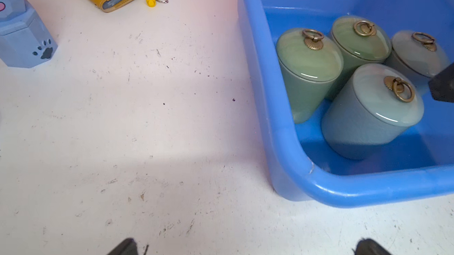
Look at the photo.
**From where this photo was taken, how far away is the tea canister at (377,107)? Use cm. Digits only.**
22.8

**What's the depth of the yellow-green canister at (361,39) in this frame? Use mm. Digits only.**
277

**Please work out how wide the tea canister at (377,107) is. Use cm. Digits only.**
7.6

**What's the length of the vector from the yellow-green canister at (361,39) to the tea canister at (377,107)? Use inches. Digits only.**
3.7

